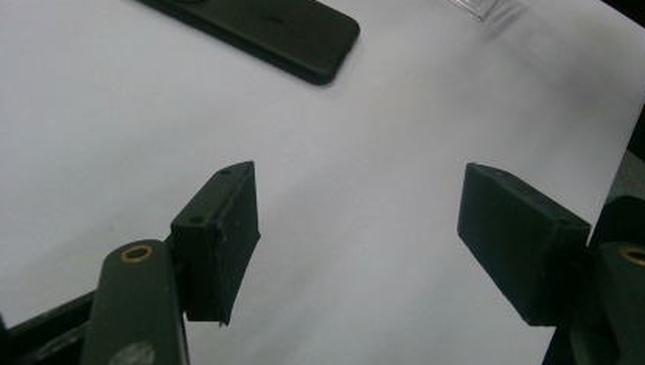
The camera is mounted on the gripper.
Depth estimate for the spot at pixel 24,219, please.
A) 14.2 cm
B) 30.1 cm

A)

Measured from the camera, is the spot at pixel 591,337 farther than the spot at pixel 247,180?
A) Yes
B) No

B)

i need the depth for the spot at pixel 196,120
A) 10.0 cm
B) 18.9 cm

B)

